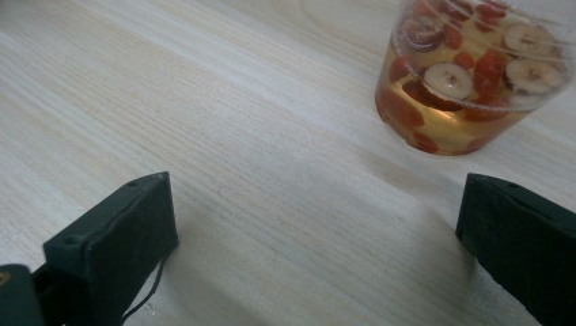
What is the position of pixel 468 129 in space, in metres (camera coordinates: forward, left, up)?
(0.092, -0.057, 0.010)

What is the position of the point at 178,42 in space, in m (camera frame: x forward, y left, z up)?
(0.137, 0.051, 0.056)

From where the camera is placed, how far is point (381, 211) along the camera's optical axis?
0.099 metres

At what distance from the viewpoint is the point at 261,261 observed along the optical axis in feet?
0.303

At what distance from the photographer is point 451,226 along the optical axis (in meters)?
0.097

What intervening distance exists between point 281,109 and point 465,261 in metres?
0.083

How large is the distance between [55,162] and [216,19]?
0.094 m

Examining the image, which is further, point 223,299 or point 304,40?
point 304,40

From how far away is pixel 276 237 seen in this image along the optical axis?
0.314ft

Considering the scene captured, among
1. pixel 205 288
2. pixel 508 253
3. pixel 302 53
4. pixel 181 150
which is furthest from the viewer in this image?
pixel 302 53

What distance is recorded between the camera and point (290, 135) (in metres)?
0.113

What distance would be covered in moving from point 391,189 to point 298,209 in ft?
0.111

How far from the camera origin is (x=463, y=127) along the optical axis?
0.091m

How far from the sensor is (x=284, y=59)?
132mm

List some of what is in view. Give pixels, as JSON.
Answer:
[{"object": "clear cup", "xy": [474, 75]}]

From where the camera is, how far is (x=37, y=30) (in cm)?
14.1

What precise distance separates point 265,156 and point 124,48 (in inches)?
3.47

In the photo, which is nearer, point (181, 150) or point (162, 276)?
point (162, 276)
